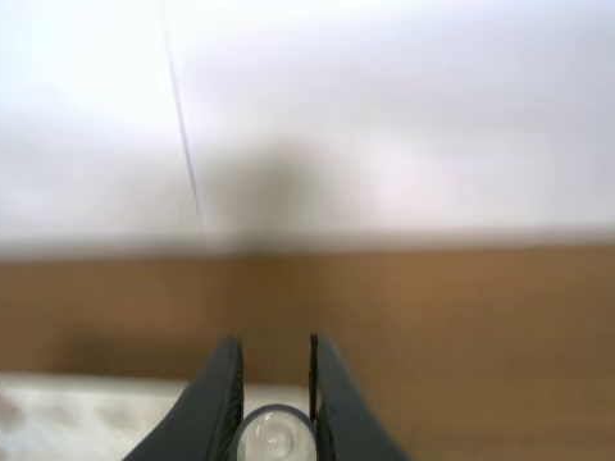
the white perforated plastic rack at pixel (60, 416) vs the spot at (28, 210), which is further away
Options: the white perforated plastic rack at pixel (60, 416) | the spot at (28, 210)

the spot at (28, 210)

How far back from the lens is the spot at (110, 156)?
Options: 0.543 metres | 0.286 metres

0.286 metres

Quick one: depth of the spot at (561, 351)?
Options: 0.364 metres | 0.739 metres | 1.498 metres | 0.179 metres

0.364 metres

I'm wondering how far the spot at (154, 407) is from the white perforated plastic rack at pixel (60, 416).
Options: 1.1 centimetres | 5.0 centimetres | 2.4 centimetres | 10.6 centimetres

5.0 centimetres

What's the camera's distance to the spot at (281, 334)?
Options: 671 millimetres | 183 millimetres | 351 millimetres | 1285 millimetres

351 millimetres

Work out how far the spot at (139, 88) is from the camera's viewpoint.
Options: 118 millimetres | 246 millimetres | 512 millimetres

246 millimetres

